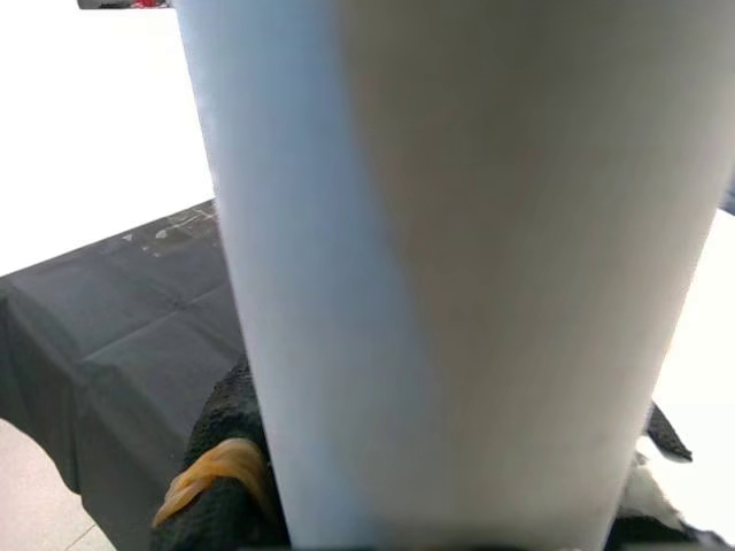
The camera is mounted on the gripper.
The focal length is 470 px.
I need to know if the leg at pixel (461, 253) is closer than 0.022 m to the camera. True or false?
false
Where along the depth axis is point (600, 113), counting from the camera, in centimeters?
around 3.8 cm
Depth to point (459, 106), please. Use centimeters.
around 3.8 cm
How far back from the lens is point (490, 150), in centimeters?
around 3.9 cm
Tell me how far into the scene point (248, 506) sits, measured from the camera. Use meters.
around 0.061 m
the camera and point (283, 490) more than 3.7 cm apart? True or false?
true
